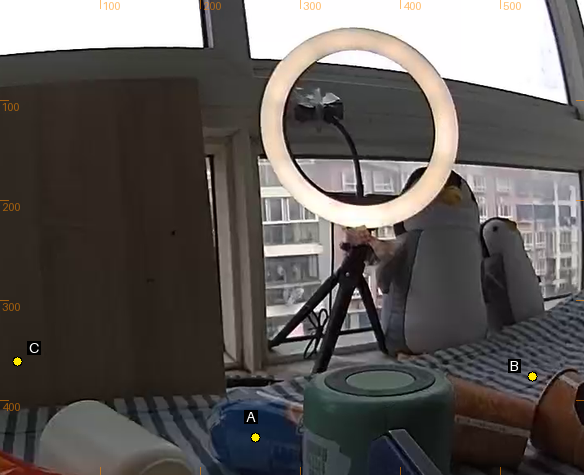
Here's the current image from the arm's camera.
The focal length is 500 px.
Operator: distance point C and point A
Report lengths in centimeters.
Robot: 32.7 centimetres.
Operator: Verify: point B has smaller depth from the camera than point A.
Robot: No.
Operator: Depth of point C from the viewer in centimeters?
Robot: 50.4 centimetres.
